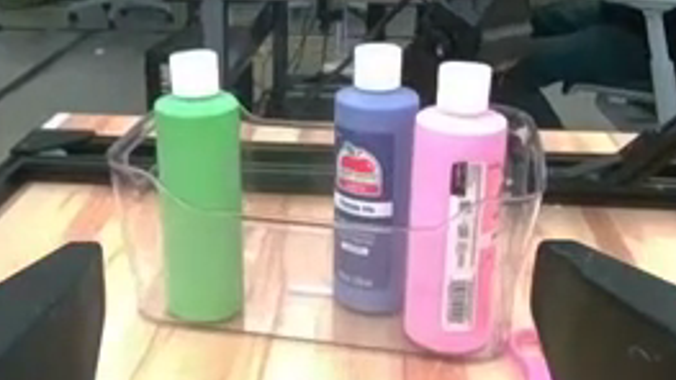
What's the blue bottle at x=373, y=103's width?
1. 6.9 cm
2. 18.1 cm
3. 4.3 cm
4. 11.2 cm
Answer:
3
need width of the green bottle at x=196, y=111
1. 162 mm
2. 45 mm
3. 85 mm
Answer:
2
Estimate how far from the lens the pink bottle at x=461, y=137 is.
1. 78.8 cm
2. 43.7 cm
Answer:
2
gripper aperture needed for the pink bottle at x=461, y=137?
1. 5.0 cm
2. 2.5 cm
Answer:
1
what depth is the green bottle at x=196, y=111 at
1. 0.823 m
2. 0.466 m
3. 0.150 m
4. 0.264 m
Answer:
2
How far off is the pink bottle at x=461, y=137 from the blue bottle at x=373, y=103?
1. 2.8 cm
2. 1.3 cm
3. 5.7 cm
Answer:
3
